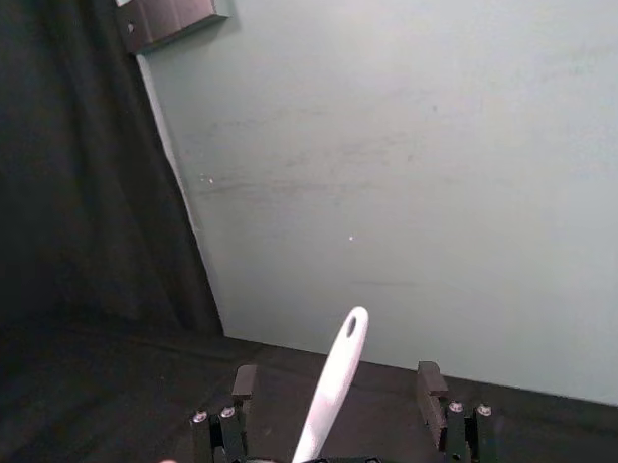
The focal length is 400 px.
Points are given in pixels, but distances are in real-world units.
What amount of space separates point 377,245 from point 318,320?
0.238m

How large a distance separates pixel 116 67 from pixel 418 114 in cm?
62.7

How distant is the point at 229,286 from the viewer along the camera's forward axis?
957 millimetres

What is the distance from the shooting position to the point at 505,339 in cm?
66.6

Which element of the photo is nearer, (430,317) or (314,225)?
(430,317)

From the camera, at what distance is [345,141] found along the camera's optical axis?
2.249 ft

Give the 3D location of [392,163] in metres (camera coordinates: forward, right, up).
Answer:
(0.659, 0.138, 0.113)

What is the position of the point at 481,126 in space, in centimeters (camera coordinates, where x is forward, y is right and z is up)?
(57.4, 25.2, 15.4)

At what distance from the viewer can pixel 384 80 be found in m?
0.618

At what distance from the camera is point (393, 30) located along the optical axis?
1.926 feet

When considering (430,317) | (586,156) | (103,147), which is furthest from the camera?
(103,147)

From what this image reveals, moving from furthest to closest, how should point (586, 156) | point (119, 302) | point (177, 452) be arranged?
point (119, 302)
point (586, 156)
point (177, 452)

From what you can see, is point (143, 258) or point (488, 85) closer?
point (488, 85)

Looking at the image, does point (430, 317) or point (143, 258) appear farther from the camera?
point (143, 258)

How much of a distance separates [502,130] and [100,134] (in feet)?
2.507

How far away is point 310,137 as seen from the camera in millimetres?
717

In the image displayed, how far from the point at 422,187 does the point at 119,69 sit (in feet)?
2.172

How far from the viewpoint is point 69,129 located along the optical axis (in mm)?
798

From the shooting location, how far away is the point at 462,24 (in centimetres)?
54.1

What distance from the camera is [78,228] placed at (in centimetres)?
83.5

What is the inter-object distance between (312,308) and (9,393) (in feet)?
1.719

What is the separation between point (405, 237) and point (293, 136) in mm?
274

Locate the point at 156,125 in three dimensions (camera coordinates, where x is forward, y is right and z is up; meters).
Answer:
(0.876, -0.338, 0.236)
